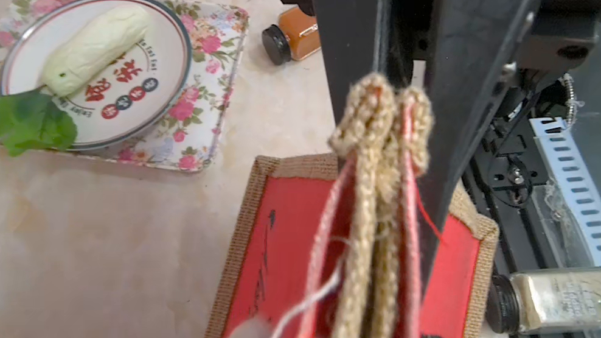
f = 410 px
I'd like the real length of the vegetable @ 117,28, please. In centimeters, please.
12.6 cm
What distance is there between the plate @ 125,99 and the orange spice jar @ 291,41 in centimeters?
19.2 cm
